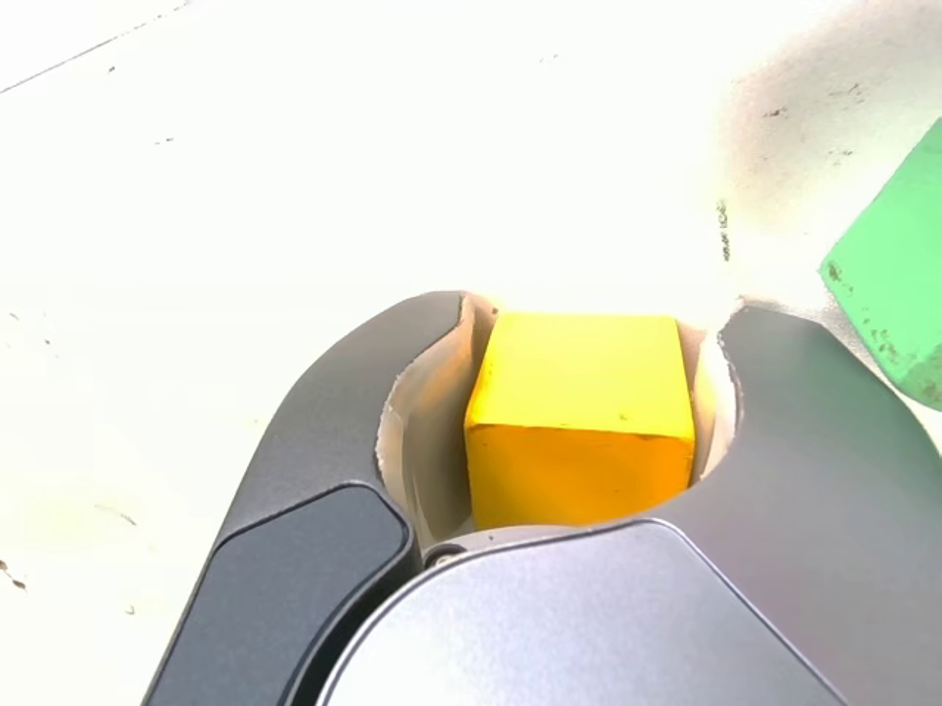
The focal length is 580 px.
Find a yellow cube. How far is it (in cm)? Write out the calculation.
Pixel: (582, 399)
Edge pixels: (465, 421), (692, 412)
Size in pixels = sqrt((692 - 465)**2 + (421 - 412)**2) = 227 px
Physical size ~ 4.0 cm
Depth = focal length * physical size / size in pixels = 580 * 4.0 / 227 = 10.2 cm
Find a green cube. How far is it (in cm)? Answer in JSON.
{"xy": [895, 281], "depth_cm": 9.2}
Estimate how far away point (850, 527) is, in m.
0.06
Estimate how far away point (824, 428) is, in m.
0.07
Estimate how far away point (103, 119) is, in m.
0.13
